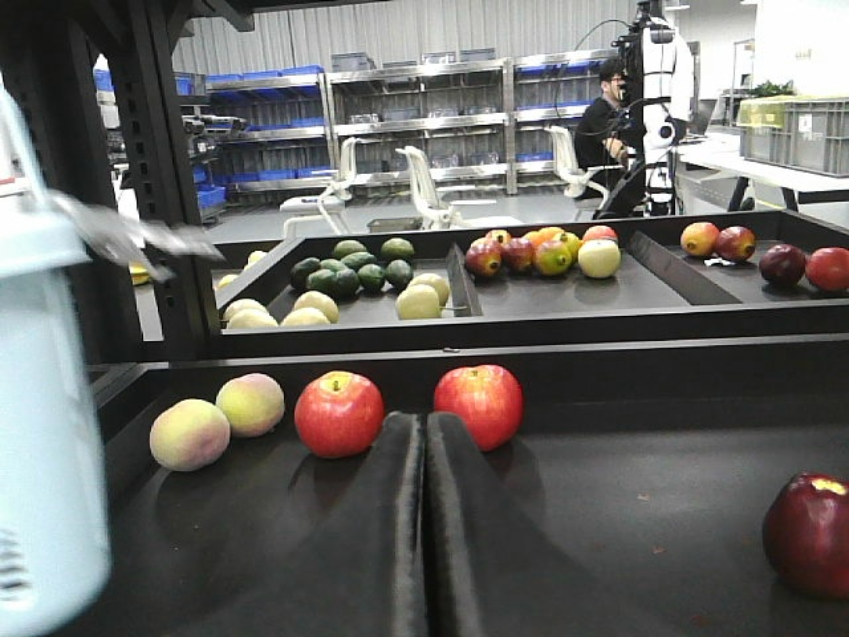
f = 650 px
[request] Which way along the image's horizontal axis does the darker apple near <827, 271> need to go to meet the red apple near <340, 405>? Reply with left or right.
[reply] left
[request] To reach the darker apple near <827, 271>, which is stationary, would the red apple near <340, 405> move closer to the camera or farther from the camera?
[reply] farther
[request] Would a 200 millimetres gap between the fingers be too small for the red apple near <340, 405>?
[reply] No
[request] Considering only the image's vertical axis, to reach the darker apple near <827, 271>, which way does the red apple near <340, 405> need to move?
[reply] up
